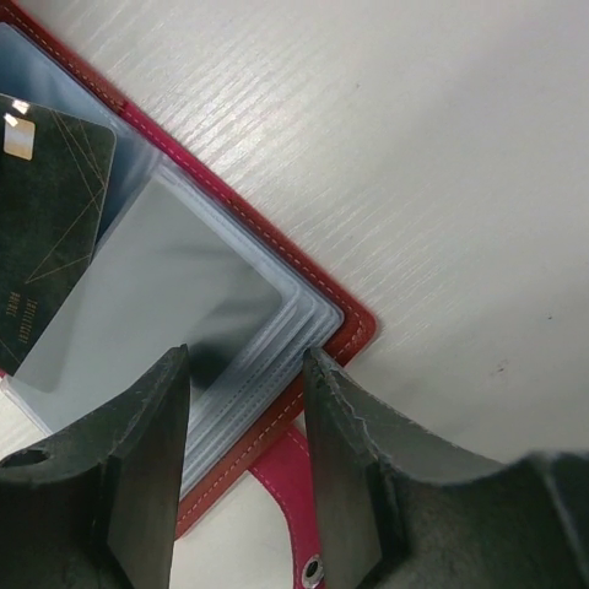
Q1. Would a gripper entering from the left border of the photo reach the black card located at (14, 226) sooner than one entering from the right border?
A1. yes

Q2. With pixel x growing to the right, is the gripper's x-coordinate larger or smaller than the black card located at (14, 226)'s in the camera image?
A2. larger

